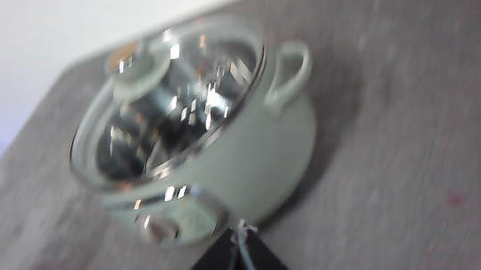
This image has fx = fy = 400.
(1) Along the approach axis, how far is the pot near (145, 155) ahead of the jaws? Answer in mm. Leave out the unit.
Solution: 368
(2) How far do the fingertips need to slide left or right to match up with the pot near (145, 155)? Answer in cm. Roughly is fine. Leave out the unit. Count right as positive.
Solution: -12
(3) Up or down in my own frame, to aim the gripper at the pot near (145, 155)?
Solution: down
